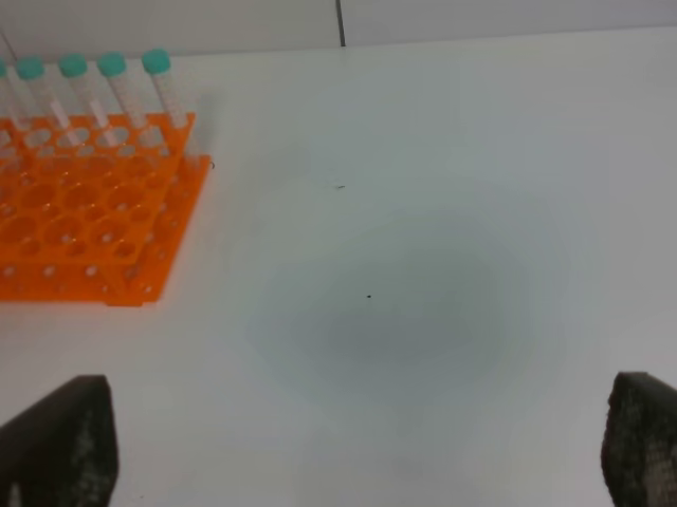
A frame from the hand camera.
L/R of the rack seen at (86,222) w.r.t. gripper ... left
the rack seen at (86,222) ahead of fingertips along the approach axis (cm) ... 34.9
